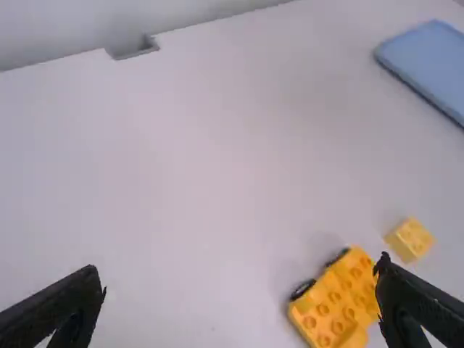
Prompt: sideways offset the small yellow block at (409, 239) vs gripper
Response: right by 17.3 cm

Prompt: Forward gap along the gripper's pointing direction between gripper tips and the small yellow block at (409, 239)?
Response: 15.7 cm

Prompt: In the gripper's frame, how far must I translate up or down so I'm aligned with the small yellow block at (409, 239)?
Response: down by 11.0 cm

